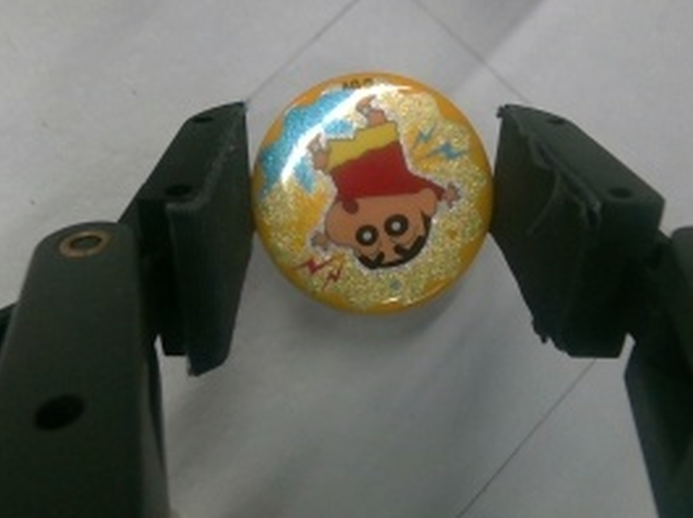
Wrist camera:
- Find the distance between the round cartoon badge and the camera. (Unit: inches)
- Approximately 3.7 inches
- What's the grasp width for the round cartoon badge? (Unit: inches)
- Approximately 1.6 inches
